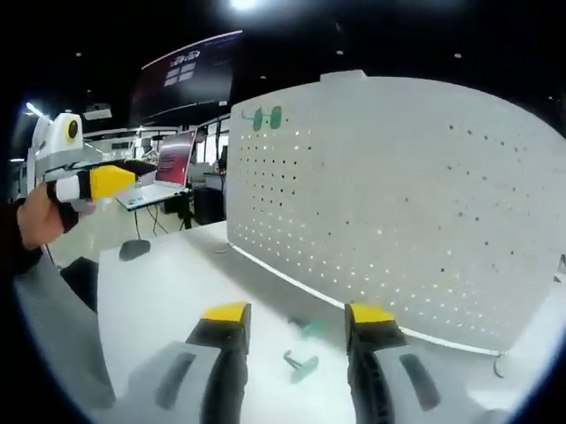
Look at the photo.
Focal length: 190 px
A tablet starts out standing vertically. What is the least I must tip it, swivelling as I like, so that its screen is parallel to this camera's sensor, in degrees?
15

